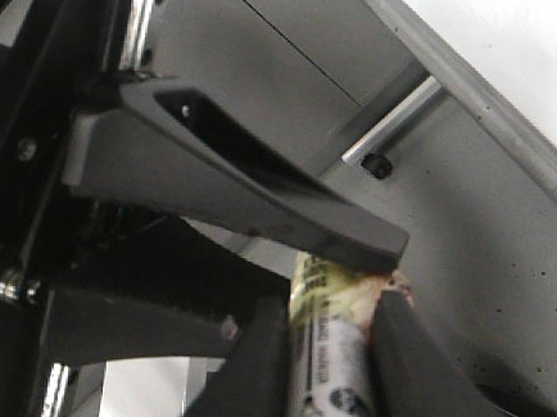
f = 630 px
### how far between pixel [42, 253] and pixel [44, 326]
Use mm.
21 mm.

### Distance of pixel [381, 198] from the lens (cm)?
138.2 cm.

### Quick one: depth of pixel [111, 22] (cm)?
15.0 cm.

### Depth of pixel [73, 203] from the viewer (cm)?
16.1 cm.

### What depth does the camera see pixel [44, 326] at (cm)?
16.8 cm.

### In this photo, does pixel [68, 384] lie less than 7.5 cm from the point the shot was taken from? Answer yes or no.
No.

